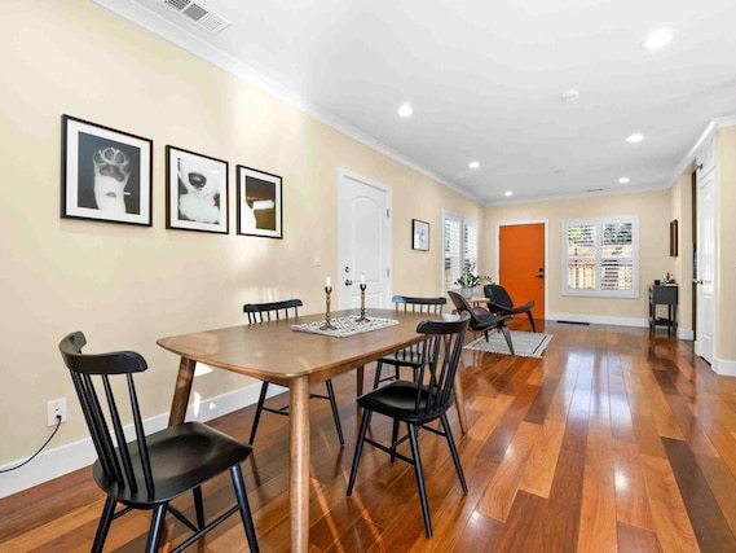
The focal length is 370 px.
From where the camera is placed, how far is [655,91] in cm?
305

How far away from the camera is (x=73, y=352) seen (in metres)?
0.97

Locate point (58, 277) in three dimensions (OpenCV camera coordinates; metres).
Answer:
(-1.55, 0.01, 1.80)

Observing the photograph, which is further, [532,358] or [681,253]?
[681,253]

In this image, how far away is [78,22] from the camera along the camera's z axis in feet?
6.08

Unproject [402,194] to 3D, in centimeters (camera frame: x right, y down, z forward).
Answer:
(46, -109, 486)

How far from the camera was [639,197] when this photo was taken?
258 inches

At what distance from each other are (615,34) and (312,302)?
2.88m

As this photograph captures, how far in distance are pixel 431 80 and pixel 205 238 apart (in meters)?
2.09

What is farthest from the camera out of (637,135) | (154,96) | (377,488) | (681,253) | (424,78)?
(681,253)

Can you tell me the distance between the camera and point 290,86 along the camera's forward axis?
295cm

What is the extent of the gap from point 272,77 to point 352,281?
2.00 meters

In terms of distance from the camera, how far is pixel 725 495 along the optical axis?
1.70m

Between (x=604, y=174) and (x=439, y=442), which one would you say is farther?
(x=604, y=174)

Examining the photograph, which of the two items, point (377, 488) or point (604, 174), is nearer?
point (377, 488)

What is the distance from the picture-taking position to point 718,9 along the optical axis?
6.91ft

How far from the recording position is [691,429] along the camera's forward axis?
2.38 metres

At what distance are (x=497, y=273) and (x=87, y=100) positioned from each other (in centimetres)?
732

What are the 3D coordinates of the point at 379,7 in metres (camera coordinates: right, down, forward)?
(0.06, -1.51, 2.05)

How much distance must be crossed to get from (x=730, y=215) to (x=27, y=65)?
5.40 metres

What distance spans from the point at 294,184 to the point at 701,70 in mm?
3230

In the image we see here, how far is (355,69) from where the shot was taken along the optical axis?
106 inches

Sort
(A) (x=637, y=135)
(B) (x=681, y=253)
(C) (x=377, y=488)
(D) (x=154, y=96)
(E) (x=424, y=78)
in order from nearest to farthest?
(C) (x=377, y=488) < (D) (x=154, y=96) < (E) (x=424, y=78) < (A) (x=637, y=135) < (B) (x=681, y=253)
